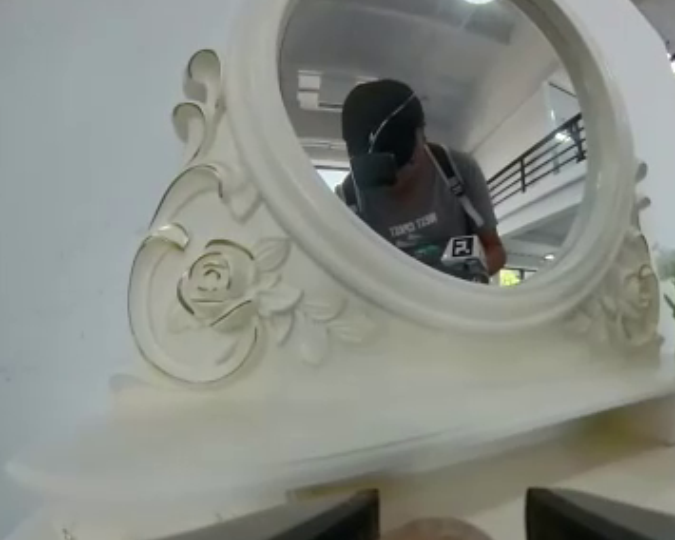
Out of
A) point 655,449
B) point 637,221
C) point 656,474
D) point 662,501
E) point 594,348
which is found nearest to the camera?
point 662,501

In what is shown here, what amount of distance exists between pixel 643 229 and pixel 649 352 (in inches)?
8.57

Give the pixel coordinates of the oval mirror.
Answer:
[442,113]

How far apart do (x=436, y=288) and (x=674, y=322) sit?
18.81 inches

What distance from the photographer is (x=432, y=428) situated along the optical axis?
0.150 metres

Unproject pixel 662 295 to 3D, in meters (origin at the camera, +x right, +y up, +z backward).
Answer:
(0.521, -0.004, -0.277)

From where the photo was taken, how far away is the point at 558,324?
262mm

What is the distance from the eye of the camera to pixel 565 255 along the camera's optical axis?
30.7 centimetres

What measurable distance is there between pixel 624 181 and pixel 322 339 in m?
0.494

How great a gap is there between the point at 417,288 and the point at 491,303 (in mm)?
81

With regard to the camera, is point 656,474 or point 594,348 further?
point 594,348

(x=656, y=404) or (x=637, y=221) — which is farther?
(x=637, y=221)

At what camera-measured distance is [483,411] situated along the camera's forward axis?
0.531 ft

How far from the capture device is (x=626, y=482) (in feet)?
0.384

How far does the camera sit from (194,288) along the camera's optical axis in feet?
0.787

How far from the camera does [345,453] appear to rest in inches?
5.47

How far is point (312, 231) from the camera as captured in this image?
25.1 cm

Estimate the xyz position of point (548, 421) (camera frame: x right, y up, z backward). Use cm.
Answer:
(13.1, -9.4, -13.0)
